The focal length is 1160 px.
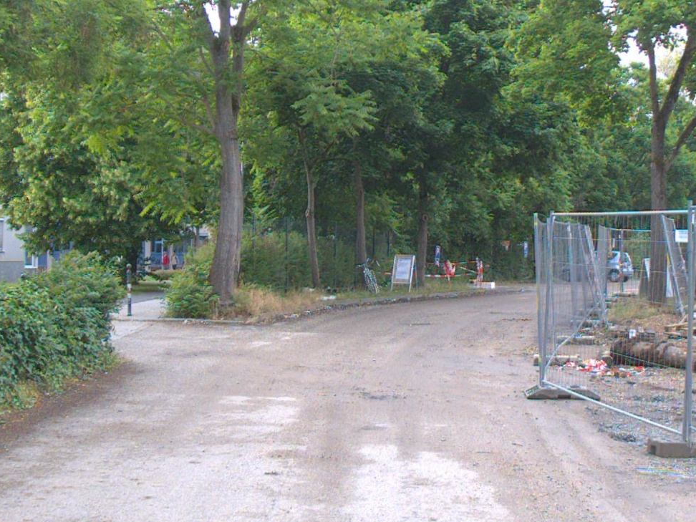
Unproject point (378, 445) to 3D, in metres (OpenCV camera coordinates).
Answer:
(0.25, 1.43, 9.42)

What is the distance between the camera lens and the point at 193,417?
1061 cm

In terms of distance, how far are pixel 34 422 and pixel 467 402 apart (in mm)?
4512

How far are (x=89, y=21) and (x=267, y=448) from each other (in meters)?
5.62

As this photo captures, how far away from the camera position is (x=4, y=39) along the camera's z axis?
33.6ft

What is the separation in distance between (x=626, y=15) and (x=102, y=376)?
12.7 meters

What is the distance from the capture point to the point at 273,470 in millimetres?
8309

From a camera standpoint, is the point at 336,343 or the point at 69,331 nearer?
the point at 69,331

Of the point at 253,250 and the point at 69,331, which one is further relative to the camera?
the point at 253,250

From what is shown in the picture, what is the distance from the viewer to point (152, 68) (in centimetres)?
2293

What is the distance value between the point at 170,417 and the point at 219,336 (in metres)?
9.22

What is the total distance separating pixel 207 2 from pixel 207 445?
1530 cm

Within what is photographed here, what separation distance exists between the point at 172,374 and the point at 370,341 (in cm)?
594

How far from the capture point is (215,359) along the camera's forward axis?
637 inches

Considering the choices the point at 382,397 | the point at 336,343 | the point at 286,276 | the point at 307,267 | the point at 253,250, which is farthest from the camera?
the point at 307,267

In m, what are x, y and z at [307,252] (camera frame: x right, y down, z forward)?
(-1.12, -0.23, 32.07)

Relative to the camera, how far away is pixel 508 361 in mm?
16332

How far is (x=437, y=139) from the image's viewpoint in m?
34.5

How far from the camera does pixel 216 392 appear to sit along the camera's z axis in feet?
41.1

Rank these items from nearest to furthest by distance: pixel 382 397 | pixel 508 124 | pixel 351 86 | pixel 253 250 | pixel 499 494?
pixel 499 494, pixel 382 397, pixel 351 86, pixel 253 250, pixel 508 124

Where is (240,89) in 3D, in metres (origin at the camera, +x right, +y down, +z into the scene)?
(-2.28, -3.46, 24.48)

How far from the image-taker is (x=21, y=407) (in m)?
10.8

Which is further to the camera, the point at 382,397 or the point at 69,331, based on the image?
the point at 69,331
